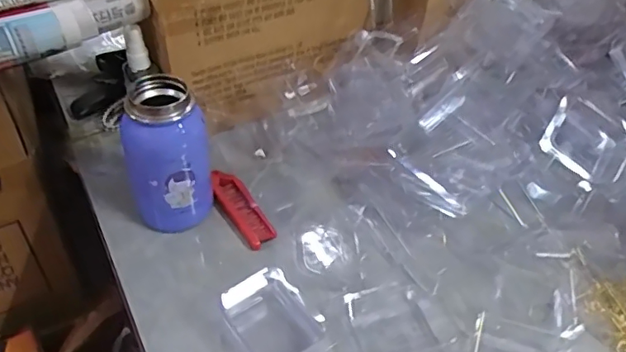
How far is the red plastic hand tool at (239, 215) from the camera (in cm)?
53.7
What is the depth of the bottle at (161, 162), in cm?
48.8
